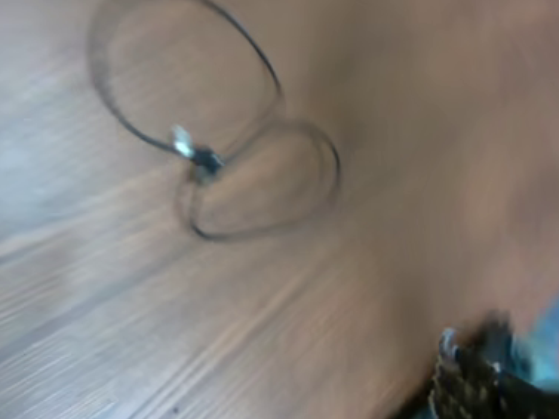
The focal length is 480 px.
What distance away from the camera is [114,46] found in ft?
1.270

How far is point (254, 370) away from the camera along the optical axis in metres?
0.466

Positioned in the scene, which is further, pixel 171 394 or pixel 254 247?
pixel 254 247

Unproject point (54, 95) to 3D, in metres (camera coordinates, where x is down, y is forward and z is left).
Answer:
(-0.090, 0.359, 0.178)

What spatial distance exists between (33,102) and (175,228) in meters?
0.157

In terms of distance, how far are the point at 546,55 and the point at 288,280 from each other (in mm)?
552

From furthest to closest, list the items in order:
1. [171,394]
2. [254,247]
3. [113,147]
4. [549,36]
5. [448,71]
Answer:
[549,36] > [448,71] > [254,247] > [171,394] > [113,147]

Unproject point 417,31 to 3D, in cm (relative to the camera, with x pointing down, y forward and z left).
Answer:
(-21.4, 59.8, -16.4)

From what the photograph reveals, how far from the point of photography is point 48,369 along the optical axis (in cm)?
35.7

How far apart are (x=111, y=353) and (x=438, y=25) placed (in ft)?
1.754

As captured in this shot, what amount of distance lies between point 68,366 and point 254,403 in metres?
0.184

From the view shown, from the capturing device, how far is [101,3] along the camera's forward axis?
38.0cm

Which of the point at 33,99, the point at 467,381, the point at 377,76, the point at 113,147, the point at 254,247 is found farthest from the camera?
the point at 377,76

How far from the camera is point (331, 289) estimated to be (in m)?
0.520

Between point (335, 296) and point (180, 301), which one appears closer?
point (180, 301)

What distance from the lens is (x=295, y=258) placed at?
49.4 cm

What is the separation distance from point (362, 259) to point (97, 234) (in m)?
0.292

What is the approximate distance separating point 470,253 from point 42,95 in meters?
0.540

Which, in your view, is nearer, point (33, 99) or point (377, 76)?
point (33, 99)

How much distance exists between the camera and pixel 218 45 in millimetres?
444

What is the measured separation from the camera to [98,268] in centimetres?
38.0

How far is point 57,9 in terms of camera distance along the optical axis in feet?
1.181

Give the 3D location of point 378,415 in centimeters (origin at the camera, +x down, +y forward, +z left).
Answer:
(22.9, 55.8, -10.8)
